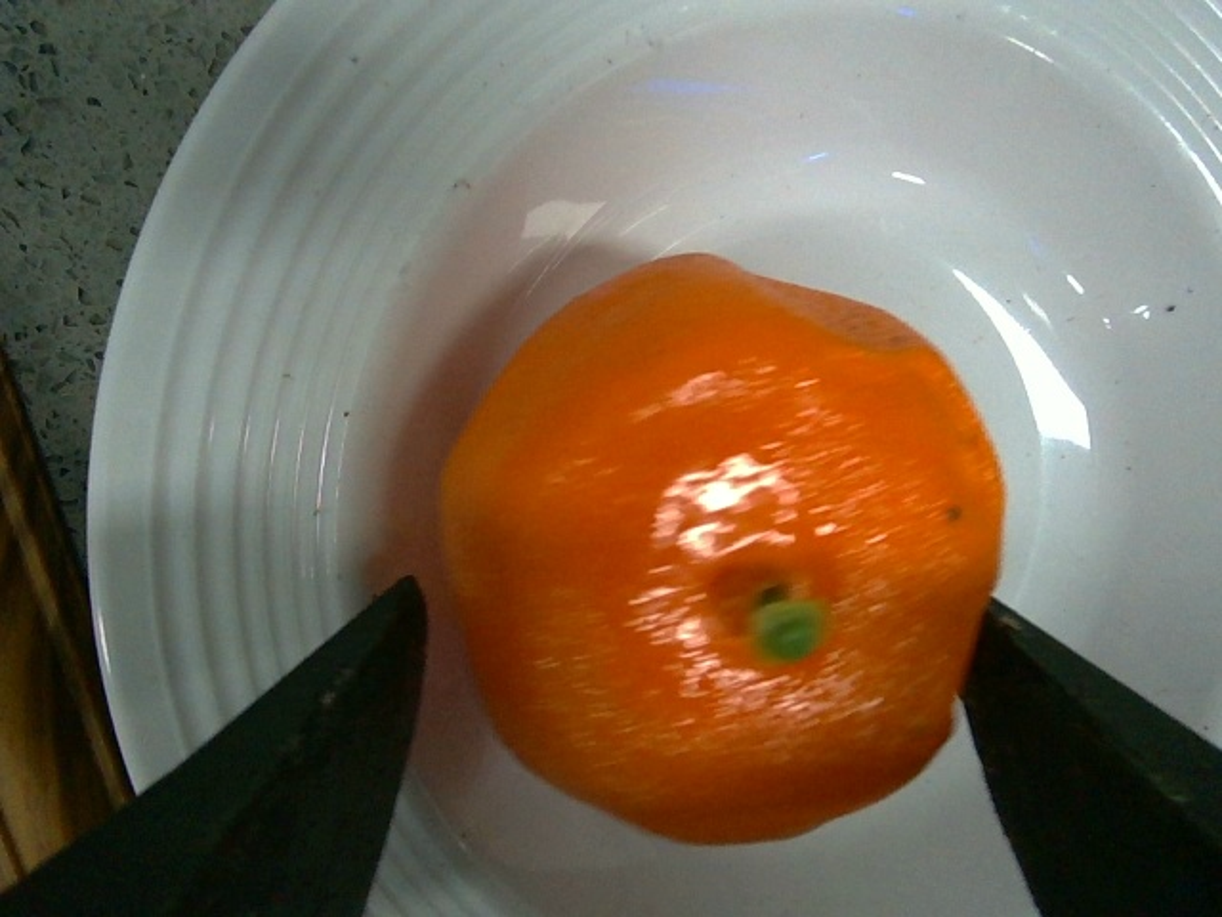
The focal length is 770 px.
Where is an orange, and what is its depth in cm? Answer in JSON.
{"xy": [722, 488], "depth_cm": 8.1}
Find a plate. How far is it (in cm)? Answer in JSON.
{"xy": [405, 176], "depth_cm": 10.1}
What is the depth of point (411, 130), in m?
0.100
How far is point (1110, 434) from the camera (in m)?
0.152
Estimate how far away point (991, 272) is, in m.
0.142
